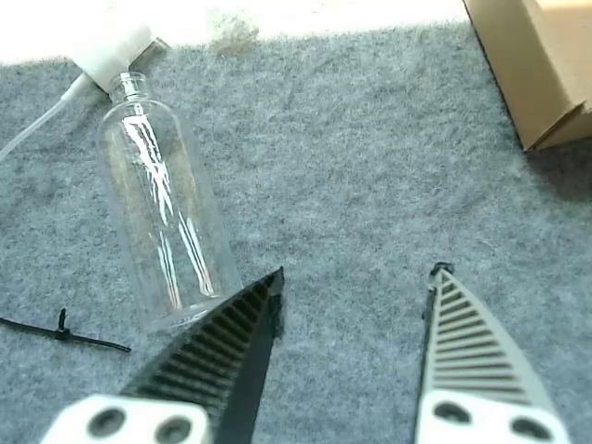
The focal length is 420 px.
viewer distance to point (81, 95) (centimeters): 21.9
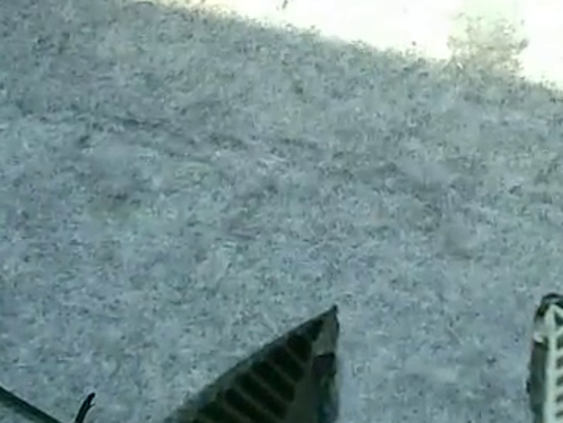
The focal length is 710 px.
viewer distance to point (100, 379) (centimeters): 20.4
